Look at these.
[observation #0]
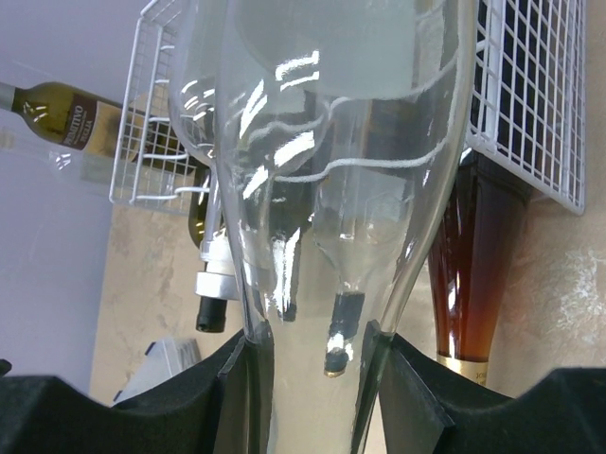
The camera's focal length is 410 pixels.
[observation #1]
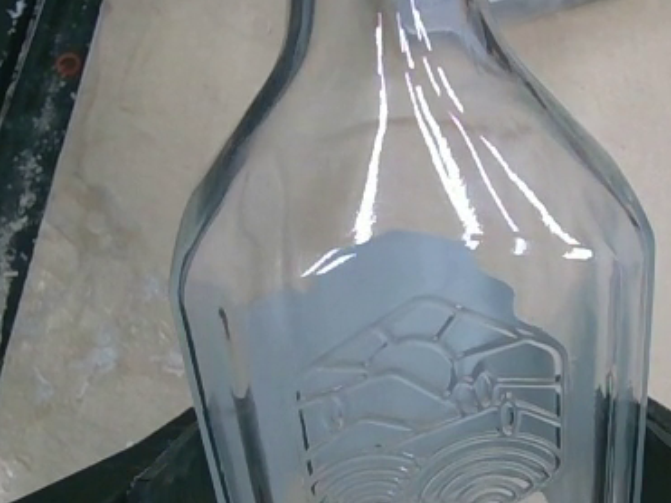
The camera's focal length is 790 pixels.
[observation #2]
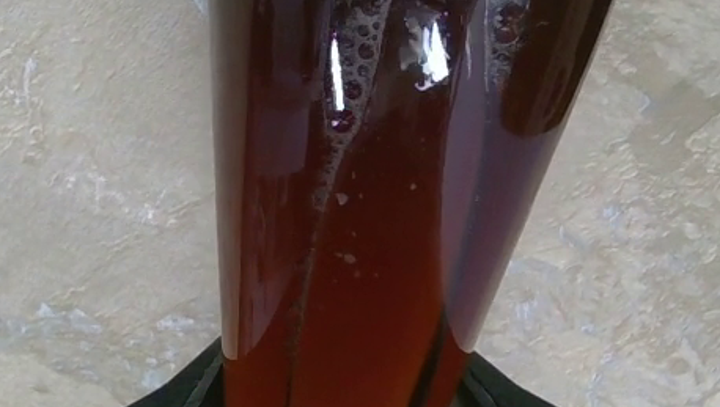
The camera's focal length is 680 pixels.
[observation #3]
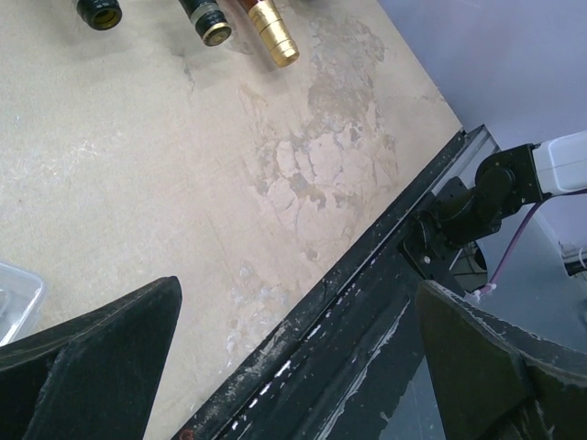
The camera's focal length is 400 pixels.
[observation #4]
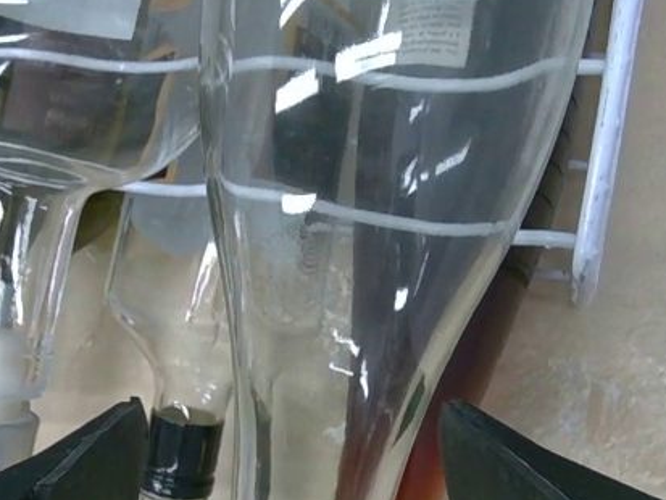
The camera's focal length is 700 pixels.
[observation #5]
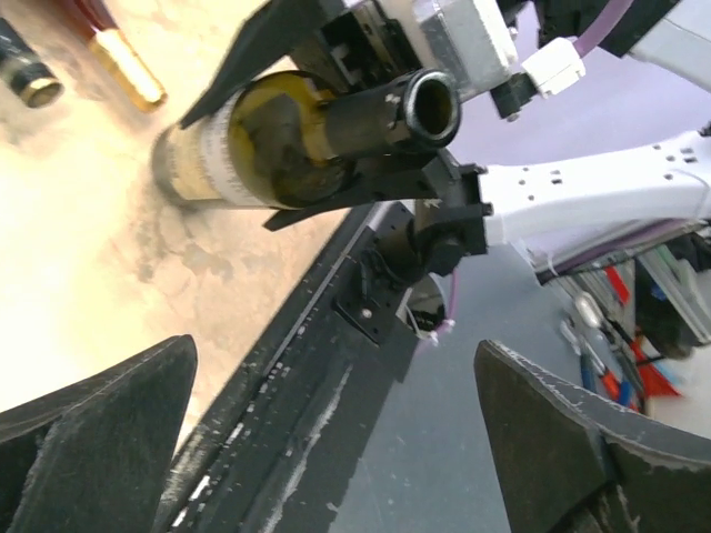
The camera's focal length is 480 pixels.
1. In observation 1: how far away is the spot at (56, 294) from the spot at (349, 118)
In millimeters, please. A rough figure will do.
The spot at (56, 294) lies at a distance from the spot at (349, 118) of about 199 millimetres.
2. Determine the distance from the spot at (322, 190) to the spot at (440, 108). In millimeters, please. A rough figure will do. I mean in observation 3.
The segment joining the spot at (322, 190) and the spot at (440, 108) has a length of 348 millimetres.
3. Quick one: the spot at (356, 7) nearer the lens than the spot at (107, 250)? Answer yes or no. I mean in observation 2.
Yes
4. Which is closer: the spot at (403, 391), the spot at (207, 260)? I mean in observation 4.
Between the spot at (403, 391) and the spot at (207, 260), the lens is nearest to the spot at (403, 391).
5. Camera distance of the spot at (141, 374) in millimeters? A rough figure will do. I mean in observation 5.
The distance from the camera to the spot at (141, 374) is 112 millimetres.
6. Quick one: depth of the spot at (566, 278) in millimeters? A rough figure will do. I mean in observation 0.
The depth of the spot at (566, 278) is 238 millimetres.
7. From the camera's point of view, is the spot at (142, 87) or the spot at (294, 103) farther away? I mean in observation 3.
Comparing the spot at (142, 87) and the spot at (294, 103), the more distant object is the spot at (294, 103).
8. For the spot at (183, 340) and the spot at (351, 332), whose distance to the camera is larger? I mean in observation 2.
For the spot at (183, 340) versus the spot at (351, 332), the deeper object is the spot at (183, 340).
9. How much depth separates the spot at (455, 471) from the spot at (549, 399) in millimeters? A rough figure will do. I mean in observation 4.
Behind the spot at (455, 471), at a greater camera distance, sits the spot at (549, 399), by 141 millimetres.
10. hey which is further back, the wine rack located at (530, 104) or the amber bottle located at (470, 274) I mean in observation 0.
Comparing the wine rack located at (530, 104) with the amber bottle located at (470, 274), the object at greater depth is the amber bottle.
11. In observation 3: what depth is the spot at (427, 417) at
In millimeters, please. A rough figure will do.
The distance between the lens and the spot at (427, 417) is 382 millimetres.
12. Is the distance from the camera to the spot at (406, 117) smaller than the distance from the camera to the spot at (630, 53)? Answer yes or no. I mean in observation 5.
Yes
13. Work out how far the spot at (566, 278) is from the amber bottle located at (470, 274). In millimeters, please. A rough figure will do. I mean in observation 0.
The Euclidean distance from the spot at (566, 278) to the amber bottle located at (470, 274) measures 65 millimetres.
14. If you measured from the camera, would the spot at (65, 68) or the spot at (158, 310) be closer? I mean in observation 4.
In the comparison between the spot at (65, 68) and the spot at (158, 310), the closer to the camera is the spot at (65, 68).
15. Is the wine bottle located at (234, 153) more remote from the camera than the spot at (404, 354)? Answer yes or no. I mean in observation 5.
No
